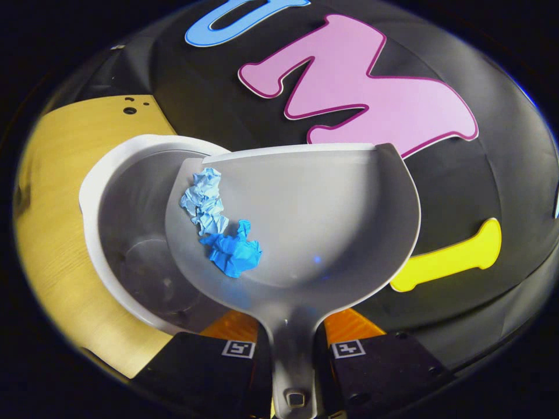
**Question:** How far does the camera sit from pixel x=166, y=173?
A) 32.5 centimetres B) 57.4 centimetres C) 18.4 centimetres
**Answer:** C

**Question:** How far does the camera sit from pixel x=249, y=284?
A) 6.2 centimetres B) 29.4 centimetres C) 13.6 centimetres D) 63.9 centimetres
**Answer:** C

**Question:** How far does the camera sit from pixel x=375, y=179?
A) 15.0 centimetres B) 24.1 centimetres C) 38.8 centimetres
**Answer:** A

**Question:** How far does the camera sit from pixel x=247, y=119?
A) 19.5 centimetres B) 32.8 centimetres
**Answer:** B

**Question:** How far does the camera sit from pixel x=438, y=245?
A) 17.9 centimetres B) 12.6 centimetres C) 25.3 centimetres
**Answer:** C

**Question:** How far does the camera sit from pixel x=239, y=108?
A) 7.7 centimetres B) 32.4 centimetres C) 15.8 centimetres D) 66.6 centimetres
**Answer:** B

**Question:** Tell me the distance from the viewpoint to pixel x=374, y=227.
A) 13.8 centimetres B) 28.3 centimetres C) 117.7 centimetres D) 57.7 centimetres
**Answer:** A

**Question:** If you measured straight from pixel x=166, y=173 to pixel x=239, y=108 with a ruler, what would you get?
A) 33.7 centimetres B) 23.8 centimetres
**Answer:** B

